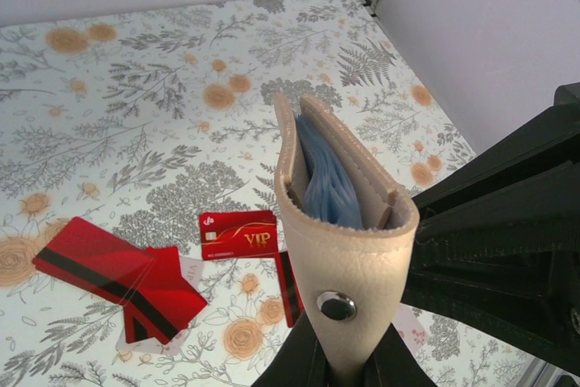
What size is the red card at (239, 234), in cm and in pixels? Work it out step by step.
True span ≈ 8.5 cm
Edges: (201, 237), (276, 232)
Span in pixels = sqrt((276 - 201)^2 + (237 - 232)^2) = 75 px
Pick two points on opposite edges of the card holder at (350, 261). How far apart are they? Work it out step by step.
True span ≈ 2.2 cm
Edges: (287, 246), (418, 216)
Span in pixels = sqrt((418 - 287)^2 + (246 - 216)^2) = 134 px
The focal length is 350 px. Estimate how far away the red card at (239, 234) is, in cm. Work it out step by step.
Depth = focal length * true span / span in pixels = 350 * 8.5 / 75 = 39.7 cm
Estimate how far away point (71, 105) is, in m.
0.39
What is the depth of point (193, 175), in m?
0.41
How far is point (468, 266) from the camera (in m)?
0.12
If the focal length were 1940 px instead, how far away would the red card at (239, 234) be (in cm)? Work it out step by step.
Depth = focal length * true span / span in pixels = 1940 * 8.5 / 75 = 219.9 cm
